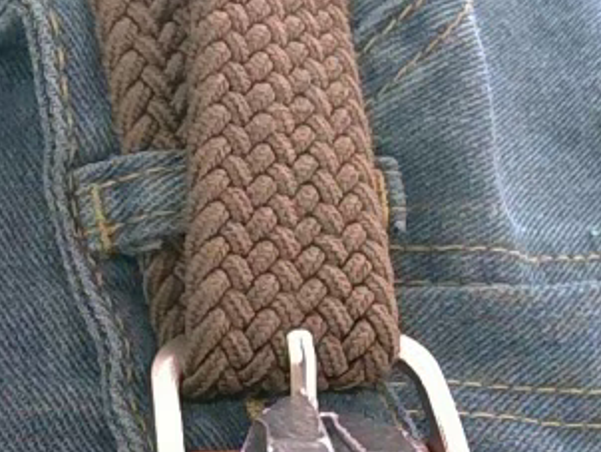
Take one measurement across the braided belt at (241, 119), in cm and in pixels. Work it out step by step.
True size ≈ 3.6 cm
Opposite edges: (122, 147), (360, 92)
Size in pixels = √((360 - 122)² + (147 - 92)²) = 244 px
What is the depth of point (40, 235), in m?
0.12
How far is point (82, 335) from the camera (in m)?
0.11
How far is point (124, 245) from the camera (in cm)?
11.1
